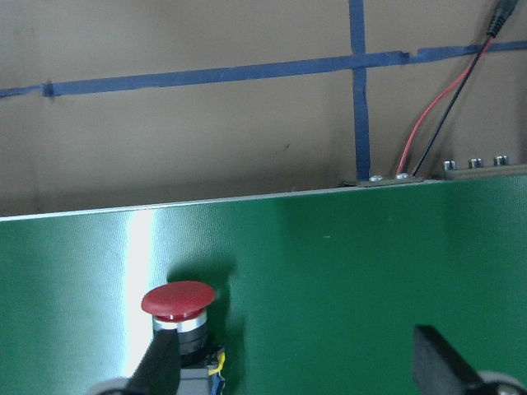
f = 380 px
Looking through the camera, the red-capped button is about 21 cm away.
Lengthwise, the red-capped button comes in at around 4 cm.
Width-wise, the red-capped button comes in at 2 cm.
